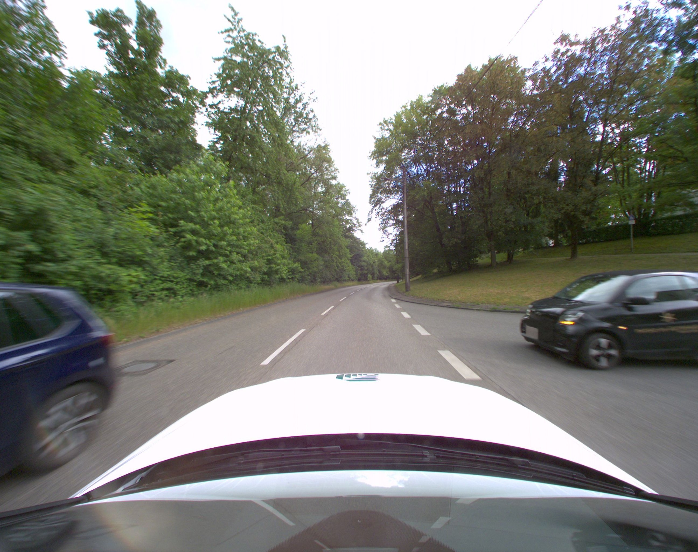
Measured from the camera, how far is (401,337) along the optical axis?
21.5 feet

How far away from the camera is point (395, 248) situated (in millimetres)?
27180

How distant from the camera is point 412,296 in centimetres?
1750

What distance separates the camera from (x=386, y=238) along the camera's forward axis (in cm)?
2920

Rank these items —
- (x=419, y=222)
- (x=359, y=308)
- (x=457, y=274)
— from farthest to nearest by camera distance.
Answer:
(x=419, y=222)
(x=457, y=274)
(x=359, y=308)

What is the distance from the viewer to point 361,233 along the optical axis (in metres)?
64.6

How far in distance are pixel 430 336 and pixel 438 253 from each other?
2196 centimetres

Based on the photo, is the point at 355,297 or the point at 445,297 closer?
the point at 445,297

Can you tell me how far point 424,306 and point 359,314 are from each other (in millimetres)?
4178

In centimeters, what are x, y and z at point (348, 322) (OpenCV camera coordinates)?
(-17, 160, 878)

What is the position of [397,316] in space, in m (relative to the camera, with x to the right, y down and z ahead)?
(1.66, 1.60, 9.96)

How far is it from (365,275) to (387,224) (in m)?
42.3

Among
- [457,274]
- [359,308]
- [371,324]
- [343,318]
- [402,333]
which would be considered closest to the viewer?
[402,333]

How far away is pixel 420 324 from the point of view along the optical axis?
8.49 metres

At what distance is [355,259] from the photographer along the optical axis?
67.3 meters

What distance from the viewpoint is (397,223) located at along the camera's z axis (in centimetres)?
2673

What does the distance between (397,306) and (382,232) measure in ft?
51.6

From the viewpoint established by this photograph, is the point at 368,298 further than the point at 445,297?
Yes

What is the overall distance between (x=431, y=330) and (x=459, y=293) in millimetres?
8283

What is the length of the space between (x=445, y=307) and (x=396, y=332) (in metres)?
6.39

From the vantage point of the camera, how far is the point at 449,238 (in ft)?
77.8

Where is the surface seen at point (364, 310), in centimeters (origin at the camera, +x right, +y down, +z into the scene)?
(49, 163, 1207)
